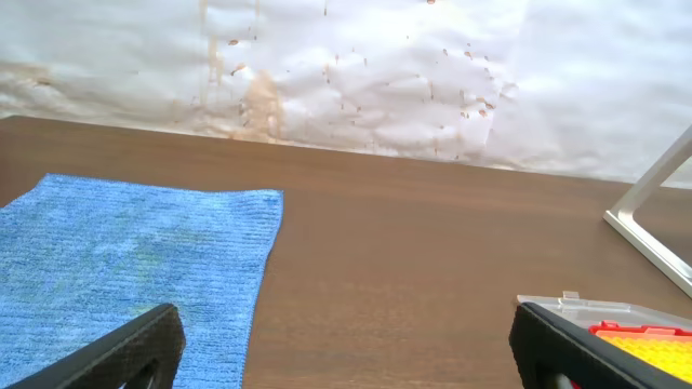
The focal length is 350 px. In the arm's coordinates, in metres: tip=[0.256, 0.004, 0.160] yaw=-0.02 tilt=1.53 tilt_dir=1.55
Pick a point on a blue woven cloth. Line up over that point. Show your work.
Blue woven cloth: at (116, 247)
Going straight down, the gripper lands: below the image
Gap right in the image ≈ -0.218 m
Gap up in the image ≈ 0.195 m
Image right, in the arm's axes = (cos(yaw), sin(yaw)) = (cos(-0.02), sin(-0.02)) = (1.000, -0.020)
Image up, in the arm's axes = (-sin(yaw), cos(yaw)) = (0.020, 1.000)
Move = gap right * image right + gap up * image up = -0.218 * (1.000, -0.020) + 0.195 * (0.020, 1.000) = (-0.214, 0.199) m
New position = tip + move = (0.256, 0.004) + (-0.214, 0.199) = (0.042, 0.203) m
Length of the move = sqrt((-0.214)^2 + 0.199^2) = 0.292 m
Lined up before the move (within 0.02 m)? 0.292 >= 0.02, so no
